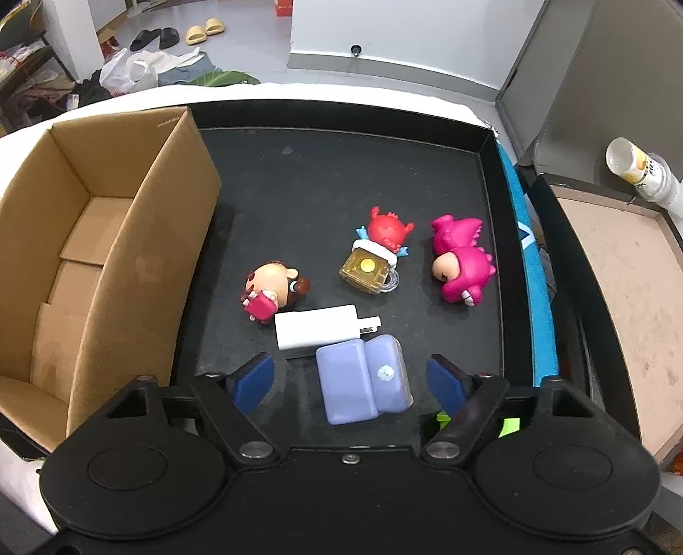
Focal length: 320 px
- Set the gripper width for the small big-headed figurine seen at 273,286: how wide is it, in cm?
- Best guess: 2.9 centimeters.
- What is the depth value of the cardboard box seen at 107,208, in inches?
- Somewhere near 8.8 inches.
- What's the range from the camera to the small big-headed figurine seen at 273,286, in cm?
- Depth: 18.9 centimeters.
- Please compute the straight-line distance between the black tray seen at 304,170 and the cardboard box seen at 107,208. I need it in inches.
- About 7.5 inches, straight-line.
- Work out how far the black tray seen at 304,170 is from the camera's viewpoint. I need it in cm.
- Its depth is about 26.6 centimeters.
